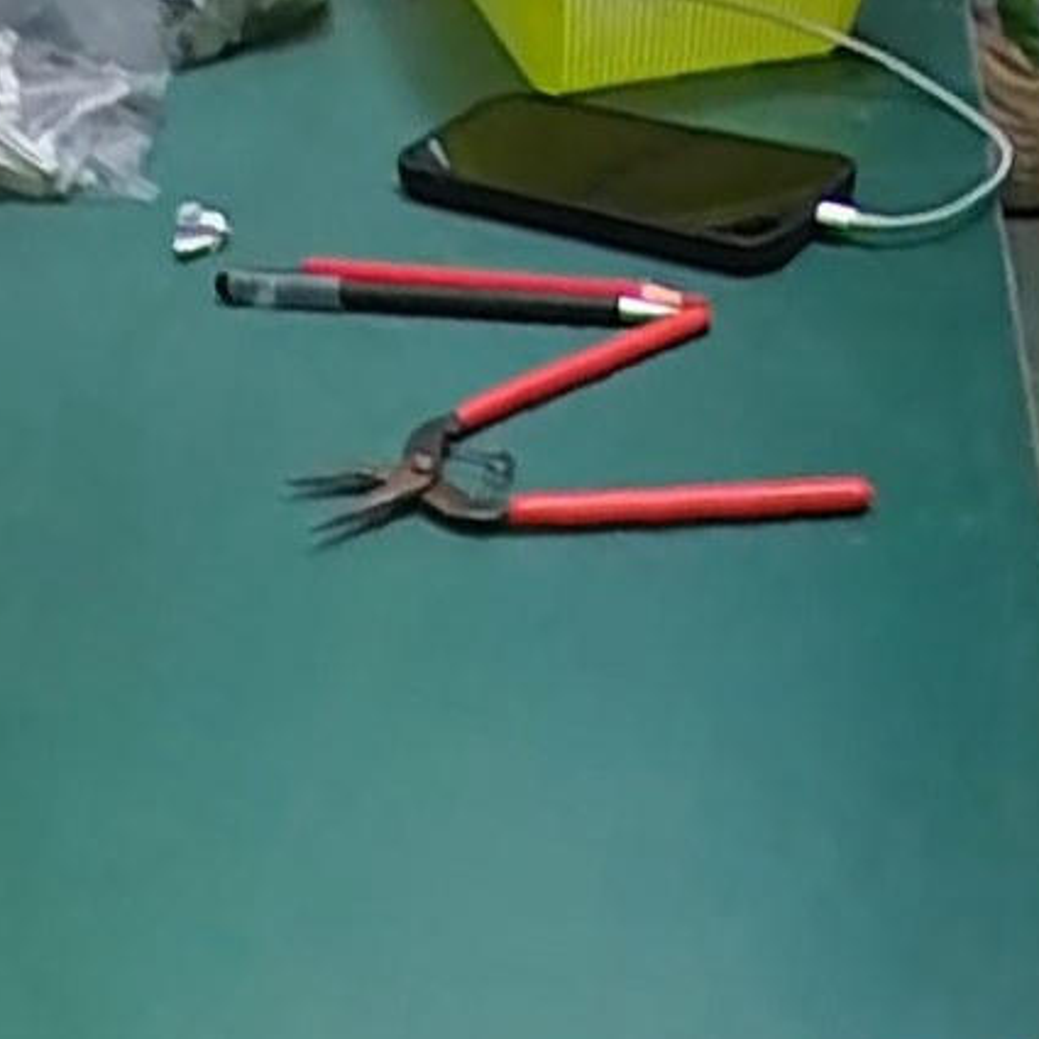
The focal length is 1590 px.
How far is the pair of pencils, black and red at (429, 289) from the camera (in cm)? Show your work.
Endpoints: (215, 280), (688, 307)
Actual span ≈ 15.7 cm
Span in the image = sqrt((688 - 215)^2 + (307 - 280)^2) = 474 px
Distance from the camera = focal length * actual span / span in the image = 1590 * 15.7 / 474 = 52.7 cm
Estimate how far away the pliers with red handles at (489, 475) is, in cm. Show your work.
Endpoints: (315, 527), (872, 490)
Actual span ≈ 16.5 cm
Span in the image = sqrt((872 - 315)^2 + (527 - 490)^2) = 558 px
Distance from the camera = focal length * actual span / span in the image = 1590 * 16.5 / 558 = 47.0 cm
